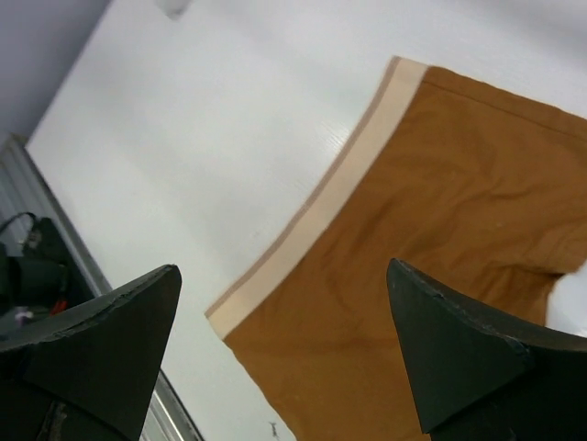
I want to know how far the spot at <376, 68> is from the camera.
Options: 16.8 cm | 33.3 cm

33.3 cm

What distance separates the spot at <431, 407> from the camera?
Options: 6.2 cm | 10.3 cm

10.3 cm

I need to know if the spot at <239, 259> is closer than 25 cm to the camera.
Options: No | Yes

No

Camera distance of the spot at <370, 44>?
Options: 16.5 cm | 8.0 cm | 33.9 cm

33.9 cm

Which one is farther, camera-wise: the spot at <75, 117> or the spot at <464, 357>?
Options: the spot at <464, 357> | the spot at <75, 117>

the spot at <75, 117>

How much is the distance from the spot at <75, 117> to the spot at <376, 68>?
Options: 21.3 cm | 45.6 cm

45.6 cm

